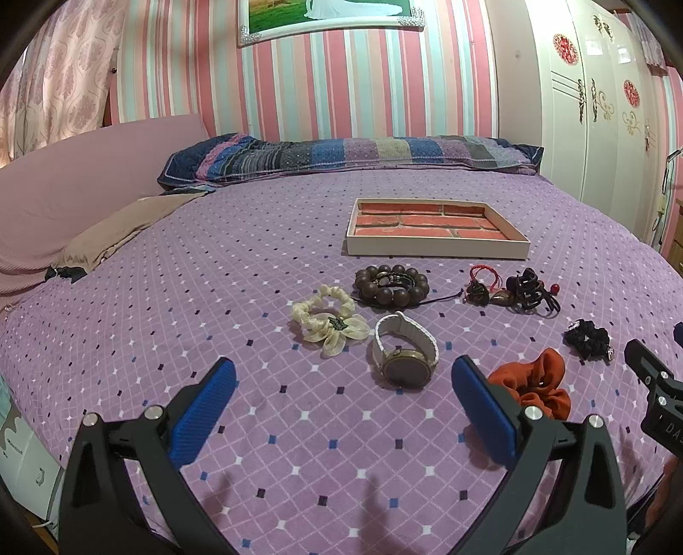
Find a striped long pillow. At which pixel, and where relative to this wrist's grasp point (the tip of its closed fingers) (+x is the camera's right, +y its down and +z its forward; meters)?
(350, 156), offset (0.043, -0.637, 1.047)

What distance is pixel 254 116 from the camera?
5.343 ft

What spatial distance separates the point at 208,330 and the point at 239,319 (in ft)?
0.14

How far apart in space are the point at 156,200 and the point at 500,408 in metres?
1.33

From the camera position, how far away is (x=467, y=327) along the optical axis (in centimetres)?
27.0

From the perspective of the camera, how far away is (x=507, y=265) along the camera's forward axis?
38.1 centimetres

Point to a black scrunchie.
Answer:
[589,339]

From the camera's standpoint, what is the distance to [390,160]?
1.16 metres

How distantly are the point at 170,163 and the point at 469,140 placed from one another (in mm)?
1834

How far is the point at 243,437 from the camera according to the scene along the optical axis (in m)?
0.18

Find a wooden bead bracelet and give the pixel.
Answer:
(391, 284)

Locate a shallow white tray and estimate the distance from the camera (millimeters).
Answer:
(436, 249), 411 millimeters

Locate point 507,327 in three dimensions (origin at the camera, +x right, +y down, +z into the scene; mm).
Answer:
(191, 55, 256)

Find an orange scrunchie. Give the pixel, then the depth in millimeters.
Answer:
(534, 380), 170 millimeters

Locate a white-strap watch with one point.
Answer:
[404, 350]

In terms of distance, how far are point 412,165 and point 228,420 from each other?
4.119ft

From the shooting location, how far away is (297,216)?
647mm

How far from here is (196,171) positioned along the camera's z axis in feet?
4.19

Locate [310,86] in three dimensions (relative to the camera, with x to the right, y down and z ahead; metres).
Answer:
(-0.220, -1.382, 1.496)

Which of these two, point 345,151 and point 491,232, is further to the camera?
point 345,151

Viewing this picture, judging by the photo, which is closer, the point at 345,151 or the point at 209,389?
the point at 209,389

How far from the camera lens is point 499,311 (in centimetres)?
28.3

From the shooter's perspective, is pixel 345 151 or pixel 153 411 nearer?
pixel 153 411
